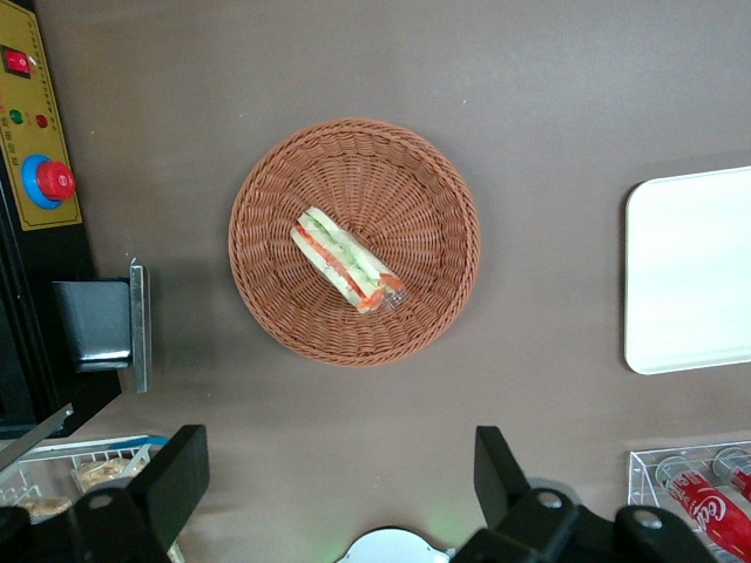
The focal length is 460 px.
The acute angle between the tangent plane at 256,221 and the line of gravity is 32 deg.
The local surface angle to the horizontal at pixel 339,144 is 60 deg.
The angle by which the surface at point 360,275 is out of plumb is 55 deg.
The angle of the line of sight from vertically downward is 15 deg.
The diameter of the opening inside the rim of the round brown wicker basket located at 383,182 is 274 millimeters.
